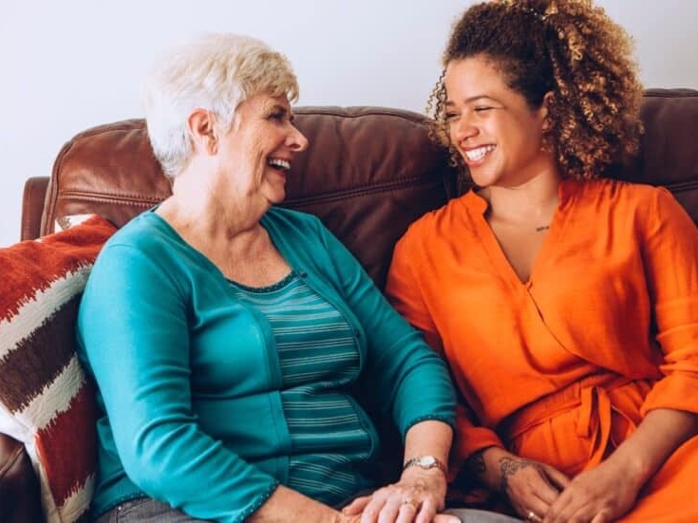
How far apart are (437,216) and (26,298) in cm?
77

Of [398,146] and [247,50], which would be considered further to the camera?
[398,146]

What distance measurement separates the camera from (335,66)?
2.18 meters

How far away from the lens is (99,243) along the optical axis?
1691 millimetres

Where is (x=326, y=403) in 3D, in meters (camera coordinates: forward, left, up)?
(1.58, 0.04, -0.23)

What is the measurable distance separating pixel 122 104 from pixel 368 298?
78cm

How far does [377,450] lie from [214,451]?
35 cm

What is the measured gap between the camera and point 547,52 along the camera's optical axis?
1.78 meters

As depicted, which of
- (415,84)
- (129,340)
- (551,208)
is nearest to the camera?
(129,340)

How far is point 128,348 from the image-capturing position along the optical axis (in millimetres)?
1388

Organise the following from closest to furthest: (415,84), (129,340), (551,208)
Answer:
(129,340)
(551,208)
(415,84)

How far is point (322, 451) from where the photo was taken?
154 centimetres

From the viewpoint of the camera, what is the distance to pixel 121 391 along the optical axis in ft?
4.55

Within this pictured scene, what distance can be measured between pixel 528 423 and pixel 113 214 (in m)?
0.84

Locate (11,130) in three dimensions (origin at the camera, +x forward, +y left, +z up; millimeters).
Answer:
(2124, 722, 281)

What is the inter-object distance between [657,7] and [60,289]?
4.90 ft

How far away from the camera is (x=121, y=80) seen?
2.12 metres

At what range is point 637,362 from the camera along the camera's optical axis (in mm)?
1698

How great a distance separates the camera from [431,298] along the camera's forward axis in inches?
70.2

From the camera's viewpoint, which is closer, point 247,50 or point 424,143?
point 247,50

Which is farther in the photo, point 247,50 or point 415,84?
point 415,84

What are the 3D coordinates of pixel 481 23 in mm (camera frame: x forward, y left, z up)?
(1792, -245, 440)

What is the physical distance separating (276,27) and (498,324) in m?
0.87
